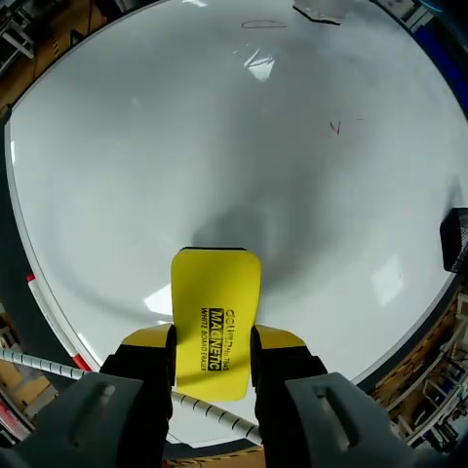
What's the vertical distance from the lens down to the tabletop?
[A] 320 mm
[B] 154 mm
[B] 154 mm

